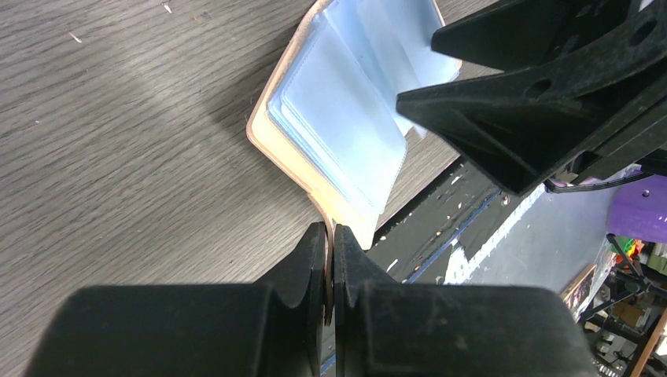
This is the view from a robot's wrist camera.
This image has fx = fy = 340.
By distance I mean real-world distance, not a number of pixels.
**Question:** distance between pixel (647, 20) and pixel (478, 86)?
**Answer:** 5.8 cm

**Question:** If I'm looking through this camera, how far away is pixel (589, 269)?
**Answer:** 62.3 cm

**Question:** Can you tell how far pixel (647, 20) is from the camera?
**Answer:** 9.5 cm

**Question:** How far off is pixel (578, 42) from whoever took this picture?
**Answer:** 16.1 cm

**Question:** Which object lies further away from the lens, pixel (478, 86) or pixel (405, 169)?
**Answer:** pixel (405, 169)

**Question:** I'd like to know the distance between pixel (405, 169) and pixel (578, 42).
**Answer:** 12.1 cm

